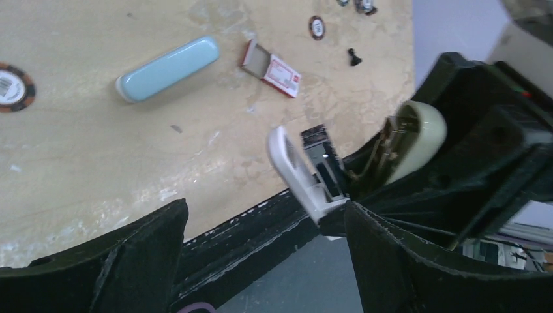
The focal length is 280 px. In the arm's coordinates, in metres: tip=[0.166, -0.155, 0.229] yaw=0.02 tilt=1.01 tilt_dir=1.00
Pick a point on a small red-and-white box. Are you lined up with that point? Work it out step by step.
Small red-and-white box: at (263, 65)
Going straight down, the gripper lands at: (140, 170)
Gap right in the image ≈ 0.166 m
Gap up in the image ≈ 0.143 m
Image right, in the arm's axes = (cos(yaw), sin(yaw)) = (cos(0.02), sin(0.02)) = (1.000, 0.020)
Image up, in the arm's axes = (-sin(yaw), cos(yaw)) = (-0.020, 1.000)
Move = gap right × image right + gap up × image up = 0.166 × (1.000, 0.020) + 0.143 × (-0.020, 1.000) = (0.163, 0.146) m
Goal = tip + move = (0.166, -0.155) + (0.163, 0.146) = (0.329, -0.009) m
Distance to move = √(0.163² + 0.146²) = 0.219 m
Lined up (within 0.02 m)? 0.219 ≥ 0.02, so no
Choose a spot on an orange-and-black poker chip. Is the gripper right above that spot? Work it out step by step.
Orange-and-black poker chip: at (17, 90)
Going straight down, the gripper lands at: (140, 170)
Gap right in the image ≈ -0.097 m
Gap up in the image ≈ 0.075 m
Image right, in the arm's axes = (cos(yaw), sin(yaw)) = (cos(0.02), sin(0.02)) = (1.000, 0.020)
Image up, in the arm's axes = (-sin(yaw), cos(yaw)) = (-0.020, 1.000)
Move = gap right × image right + gap up × image up = -0.097 × (1.000, 0.020) + 0.075 × (-0.020, 1.000) = (-0.099, 0.073) m
Goal = tip + move = (0.166, -0.155) + (-0.099, 0.073) = (0.067, -0.082) m
Distance to move = √((-0.099)² + 0.073²) = 0.123 m
Lined up (within 0.02 m)? 0.123 ≥ 0.02, so no
